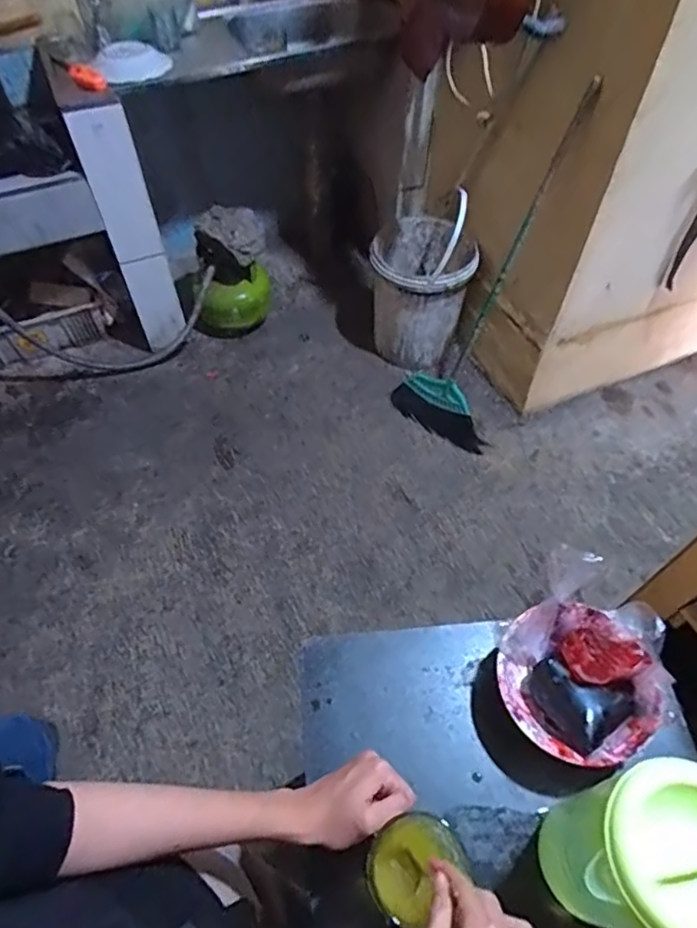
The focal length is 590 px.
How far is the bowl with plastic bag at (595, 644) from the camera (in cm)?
58.9
